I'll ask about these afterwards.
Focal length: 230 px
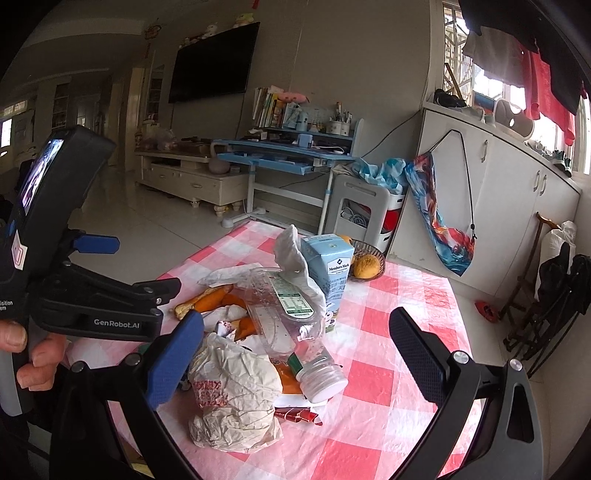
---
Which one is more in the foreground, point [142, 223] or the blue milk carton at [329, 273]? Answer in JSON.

{"result": "blue milk carton at [329, 273]"}

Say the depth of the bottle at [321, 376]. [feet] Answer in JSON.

{"result_ft": 0.5}

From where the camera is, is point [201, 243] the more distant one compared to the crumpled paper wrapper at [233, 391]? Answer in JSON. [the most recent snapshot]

{"result": true}

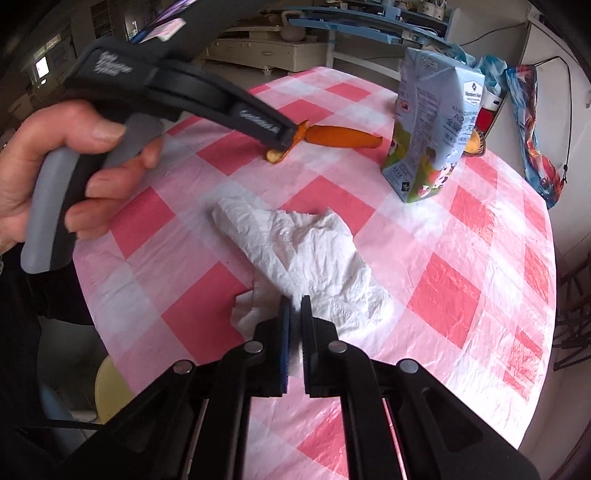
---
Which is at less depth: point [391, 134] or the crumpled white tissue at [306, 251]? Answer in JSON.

{"result": "crumpled white tissue at [306, 251]"}

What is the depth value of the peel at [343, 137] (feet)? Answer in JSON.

{"result_ft": 0.6}

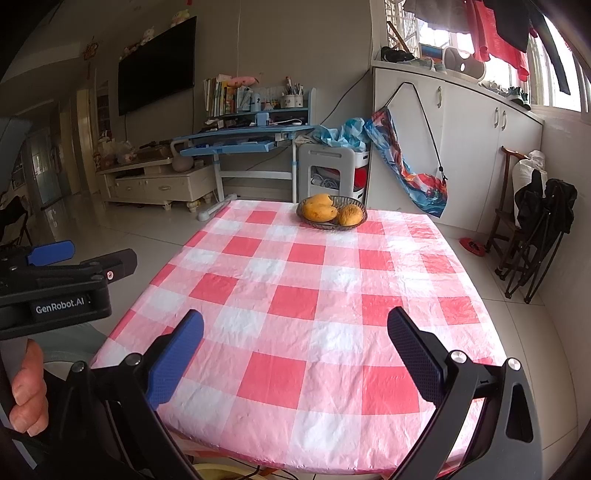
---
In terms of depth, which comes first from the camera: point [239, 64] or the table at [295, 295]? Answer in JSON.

{"result": "table at [295, 295]"}

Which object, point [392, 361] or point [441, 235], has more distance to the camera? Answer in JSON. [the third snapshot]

{"result": "point [441, 235]"}

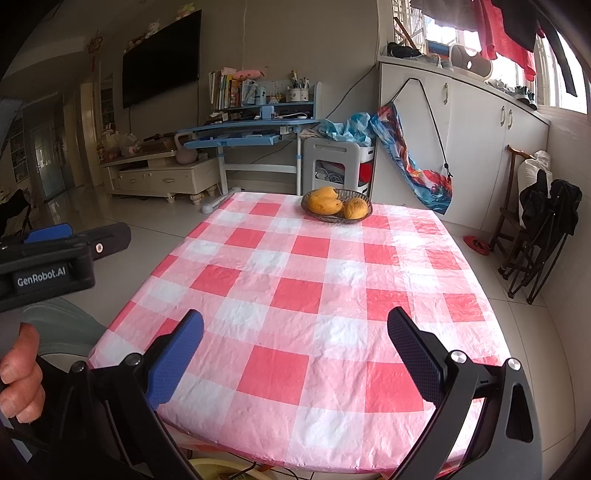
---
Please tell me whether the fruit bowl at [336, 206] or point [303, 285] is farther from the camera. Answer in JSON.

{"result": "fruit bowl at [336, 206]"}

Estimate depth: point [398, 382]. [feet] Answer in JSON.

{"result_ft": 0.5}

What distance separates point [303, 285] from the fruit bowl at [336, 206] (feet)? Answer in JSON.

{"result_ft": 0.7}

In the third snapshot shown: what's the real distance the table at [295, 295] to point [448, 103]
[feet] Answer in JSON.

{"result_ft": 4.2}

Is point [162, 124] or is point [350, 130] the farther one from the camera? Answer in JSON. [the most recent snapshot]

{"result": "point [162, 124]"}

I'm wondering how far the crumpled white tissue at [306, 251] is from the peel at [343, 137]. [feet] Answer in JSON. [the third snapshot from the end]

{"result_ft": 0.4}

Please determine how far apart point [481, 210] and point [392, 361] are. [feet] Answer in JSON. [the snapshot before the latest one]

{"result_ft": 4.6}

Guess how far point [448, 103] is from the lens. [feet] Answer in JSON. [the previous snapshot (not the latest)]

{"result_ft": 2.7}

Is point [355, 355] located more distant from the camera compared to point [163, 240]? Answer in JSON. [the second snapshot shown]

{"result": false}

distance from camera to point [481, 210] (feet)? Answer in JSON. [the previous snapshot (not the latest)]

{"result_ft": 3.4}

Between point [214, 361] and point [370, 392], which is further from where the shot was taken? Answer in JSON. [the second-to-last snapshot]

{"result": "point [214, 361]"}

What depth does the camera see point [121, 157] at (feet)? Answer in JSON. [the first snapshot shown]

{"result_ft": 9.5}

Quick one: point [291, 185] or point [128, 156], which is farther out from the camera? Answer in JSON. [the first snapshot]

{"result": "point [128, 156]"}

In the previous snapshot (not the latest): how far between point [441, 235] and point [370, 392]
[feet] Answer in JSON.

{"result_ft": 1.2}

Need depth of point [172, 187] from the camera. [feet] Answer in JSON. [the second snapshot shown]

{"result_ft": 0.6}

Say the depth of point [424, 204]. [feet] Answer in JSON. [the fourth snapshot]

{"result_ft": 3.6}

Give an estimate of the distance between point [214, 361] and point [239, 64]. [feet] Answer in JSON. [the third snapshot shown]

{"result_ft": 5.8}

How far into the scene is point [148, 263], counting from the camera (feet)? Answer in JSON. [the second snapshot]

{"result_ft": 0.4}

